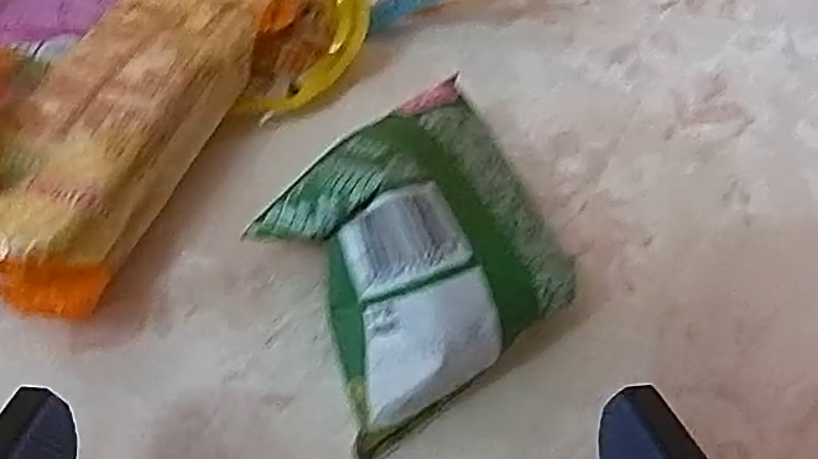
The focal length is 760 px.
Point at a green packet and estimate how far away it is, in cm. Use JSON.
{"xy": [446, 259], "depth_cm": 12.7}
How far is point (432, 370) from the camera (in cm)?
12.5
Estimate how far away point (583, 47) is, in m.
0.205
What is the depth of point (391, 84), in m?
0.196
